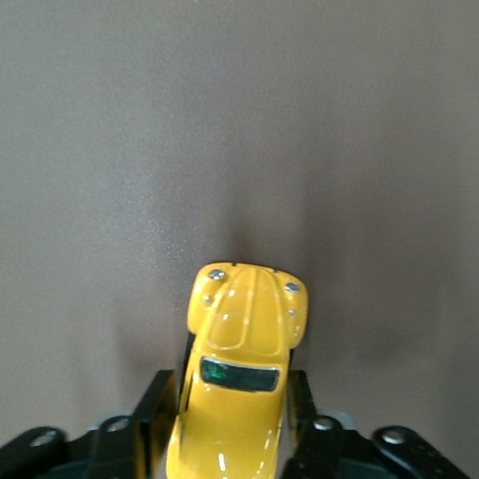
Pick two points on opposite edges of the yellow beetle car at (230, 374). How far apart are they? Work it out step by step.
True size: about 3.8 cm
Edge pixels: (185, 368), (285, 382)
Size in pixels = sqrt((285 - 185)^2 + (382 - 368)^2) = 101 px
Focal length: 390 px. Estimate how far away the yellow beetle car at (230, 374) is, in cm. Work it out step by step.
Depth = focal length * true size / size in pixels = 390 * 3.8 / 101 = 14.7 cm
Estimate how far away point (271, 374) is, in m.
0.141
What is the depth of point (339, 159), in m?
0.166
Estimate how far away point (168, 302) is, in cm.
16.8
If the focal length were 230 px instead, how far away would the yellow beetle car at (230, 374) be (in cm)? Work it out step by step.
Depth = focal length * true size / size in pixels = 230 * 3.8 / 101 = 8.7 cm
